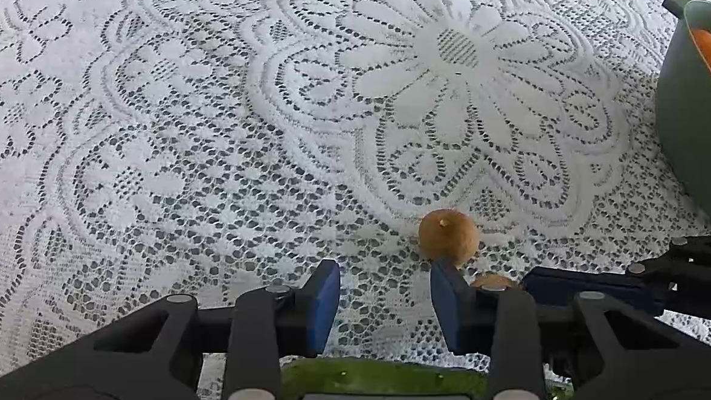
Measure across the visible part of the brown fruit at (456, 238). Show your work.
Real size ≈ 2.6 cm
Endpoints: (419, 229), (478, 244)
Apparent size = sqrt((478 - 419)^2 + (244 - 229)^2) = 61 px
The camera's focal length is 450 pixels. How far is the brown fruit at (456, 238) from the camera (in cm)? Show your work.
Depth = focal length * real size / apparent size = 450 * 2.6 / 61 = 19.2 cm
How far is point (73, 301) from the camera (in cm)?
14.9
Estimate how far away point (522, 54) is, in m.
0.30
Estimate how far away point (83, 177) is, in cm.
18.0
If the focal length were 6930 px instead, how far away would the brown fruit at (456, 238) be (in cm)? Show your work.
Depth = focal length * real size / apparent size = 6930 * 2.6 / 61 = 295.4 cm
